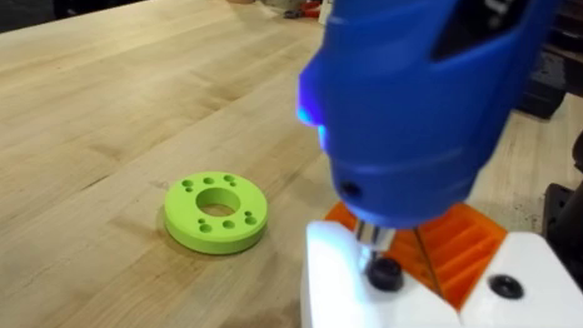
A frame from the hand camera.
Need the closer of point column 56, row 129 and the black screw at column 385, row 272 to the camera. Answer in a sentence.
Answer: The black screw at column 385, row 272 is closest.
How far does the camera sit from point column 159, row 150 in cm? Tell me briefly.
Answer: Somewhere near 44.0 cm.
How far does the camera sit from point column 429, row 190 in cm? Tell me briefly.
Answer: Looks like 9.3 cm.
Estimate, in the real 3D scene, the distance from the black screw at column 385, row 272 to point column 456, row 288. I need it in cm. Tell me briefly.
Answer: Roughly 2.2 cm in a straight line.
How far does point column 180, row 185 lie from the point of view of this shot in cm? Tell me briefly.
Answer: Looks like 37.7 cm.
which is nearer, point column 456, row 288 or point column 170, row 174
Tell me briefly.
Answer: Closer: point column 456, row 288
